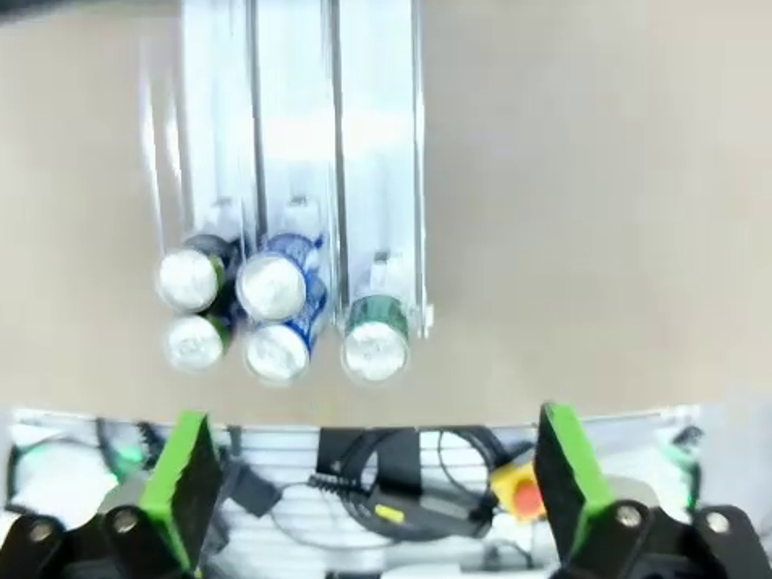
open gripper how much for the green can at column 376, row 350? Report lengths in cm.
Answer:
Approximately 4.6 centimetres.
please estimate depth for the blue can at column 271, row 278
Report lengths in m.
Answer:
Estimated at 0.421 metres.
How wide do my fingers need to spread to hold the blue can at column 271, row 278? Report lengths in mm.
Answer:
Probably around 49 millimetres.
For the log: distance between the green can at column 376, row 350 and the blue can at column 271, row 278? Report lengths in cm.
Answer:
Just about 9.3 centimetres.
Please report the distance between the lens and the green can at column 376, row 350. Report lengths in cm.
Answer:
About 42.9 centimetres from the camera.
